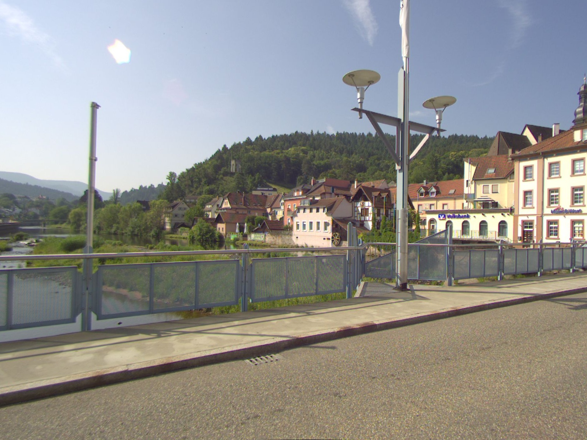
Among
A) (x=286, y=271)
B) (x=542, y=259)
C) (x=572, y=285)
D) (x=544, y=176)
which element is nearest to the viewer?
(x=286, y=271)

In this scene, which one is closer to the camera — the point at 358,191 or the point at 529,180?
the point at 529,180

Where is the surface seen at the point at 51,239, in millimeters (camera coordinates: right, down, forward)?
(-44850, 3462, 69562)

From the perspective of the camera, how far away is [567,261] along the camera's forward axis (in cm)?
1225

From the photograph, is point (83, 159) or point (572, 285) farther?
point (572, 285)

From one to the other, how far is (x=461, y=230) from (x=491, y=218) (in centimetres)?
460

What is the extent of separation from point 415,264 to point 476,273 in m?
1.94

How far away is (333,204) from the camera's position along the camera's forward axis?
7210 centimetres

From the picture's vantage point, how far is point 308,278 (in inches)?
266

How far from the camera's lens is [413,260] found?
902 centimetres

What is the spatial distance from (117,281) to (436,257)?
7.09m

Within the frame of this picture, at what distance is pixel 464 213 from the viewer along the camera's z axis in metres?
49.2

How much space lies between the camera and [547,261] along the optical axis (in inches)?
455

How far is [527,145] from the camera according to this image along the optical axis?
145ft

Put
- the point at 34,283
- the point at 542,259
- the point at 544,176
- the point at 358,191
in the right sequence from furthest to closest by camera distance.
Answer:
the point at 358,191
the point at 544,176
the point at 542,259
the point at 34,283

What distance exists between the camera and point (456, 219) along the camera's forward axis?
50.2 metres

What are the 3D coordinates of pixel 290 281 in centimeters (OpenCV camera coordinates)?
(-3, 109, 661)

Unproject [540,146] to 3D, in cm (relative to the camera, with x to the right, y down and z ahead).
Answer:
(2904, -827, 4108)

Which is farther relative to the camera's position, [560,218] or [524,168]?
[524,168]

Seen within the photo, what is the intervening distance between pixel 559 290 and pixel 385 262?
4.07 m

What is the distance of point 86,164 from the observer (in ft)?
16.7

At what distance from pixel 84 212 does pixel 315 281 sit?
3915mm

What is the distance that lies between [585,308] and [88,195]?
8548 millimetres
